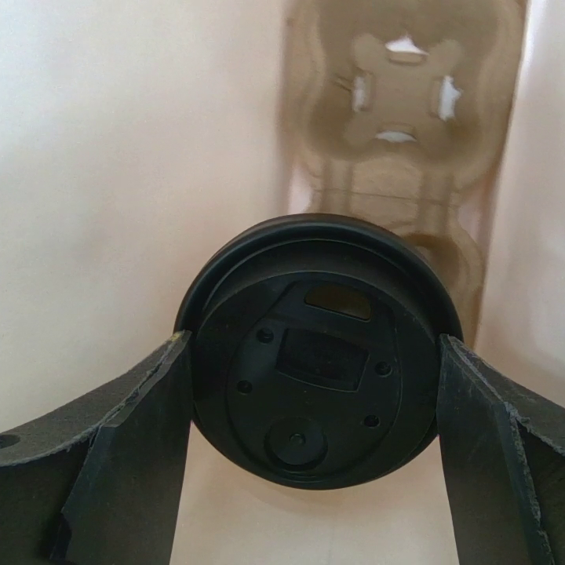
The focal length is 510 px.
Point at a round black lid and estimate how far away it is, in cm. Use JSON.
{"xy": [315, 353], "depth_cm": 14.0}
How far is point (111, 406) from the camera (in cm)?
9.0
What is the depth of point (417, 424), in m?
0.14
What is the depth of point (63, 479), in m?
0.07
